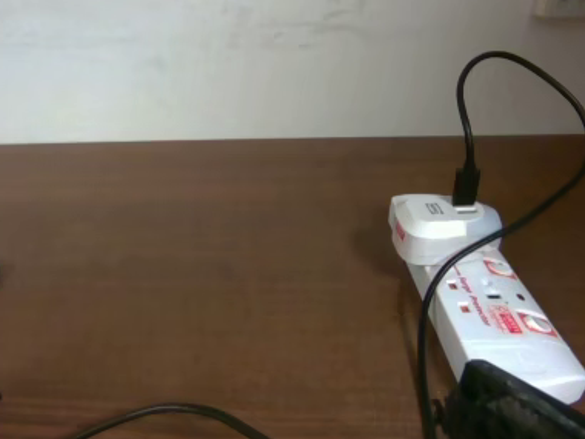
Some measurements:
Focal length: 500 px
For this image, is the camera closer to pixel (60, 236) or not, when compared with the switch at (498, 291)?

No.

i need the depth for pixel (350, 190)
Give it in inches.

20.5

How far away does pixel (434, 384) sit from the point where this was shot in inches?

12.5

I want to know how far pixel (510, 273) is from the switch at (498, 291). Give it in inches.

1.1

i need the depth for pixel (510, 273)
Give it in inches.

14.6

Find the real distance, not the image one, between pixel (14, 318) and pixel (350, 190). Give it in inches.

13.0

